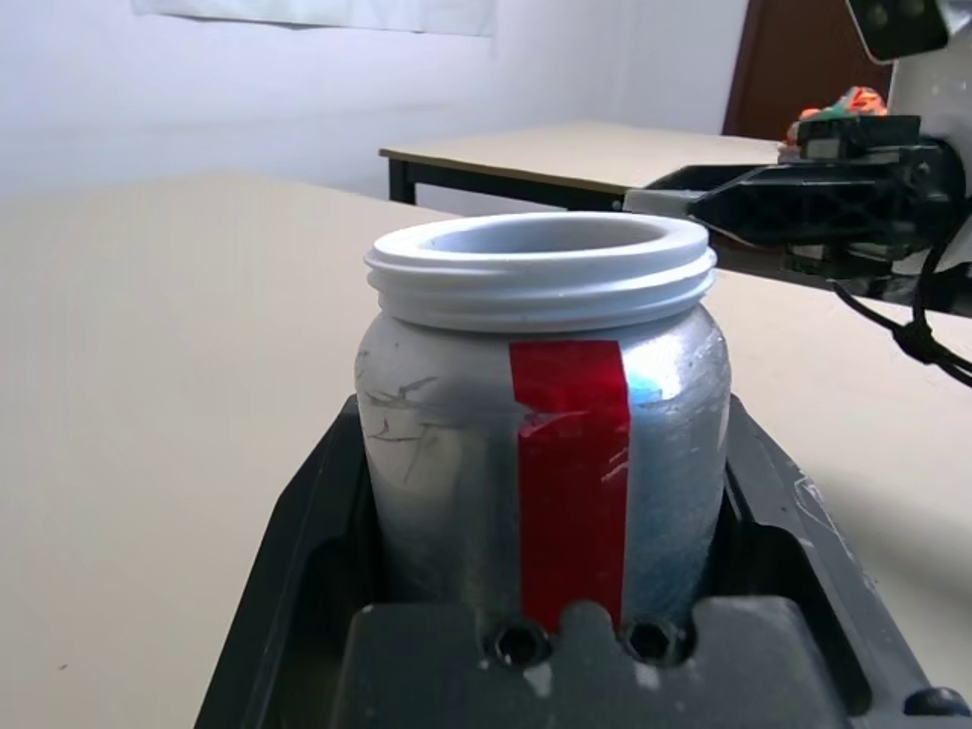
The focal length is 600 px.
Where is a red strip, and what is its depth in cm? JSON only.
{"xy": [574, 432], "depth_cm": 7.1}
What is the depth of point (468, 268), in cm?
7.2
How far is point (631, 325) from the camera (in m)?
0.075
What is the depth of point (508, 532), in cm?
7.6
